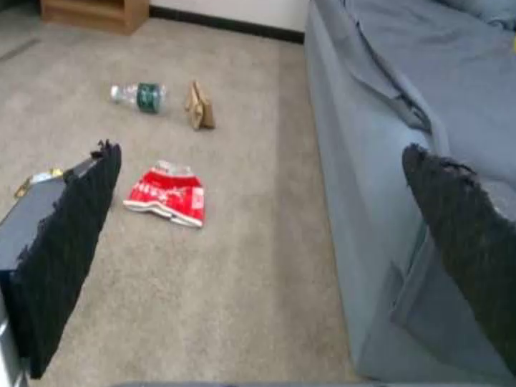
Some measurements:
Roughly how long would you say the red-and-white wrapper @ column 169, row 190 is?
close to 15.0 cm
